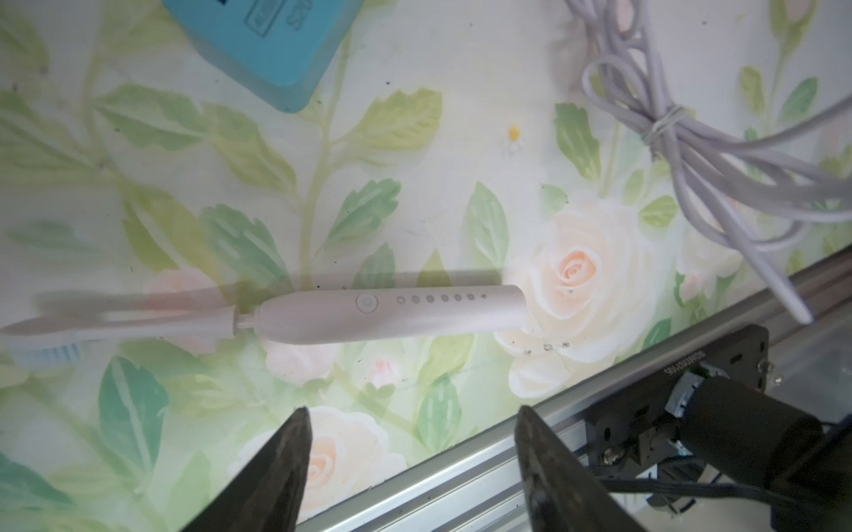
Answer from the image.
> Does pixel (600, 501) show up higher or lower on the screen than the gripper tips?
Pixel (600, 501) is lower in the picture.
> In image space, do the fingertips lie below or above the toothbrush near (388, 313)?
In the picture, the fingertips are below the toothbrush near (388, 313).
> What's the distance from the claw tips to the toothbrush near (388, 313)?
My estimate: 56 mm.
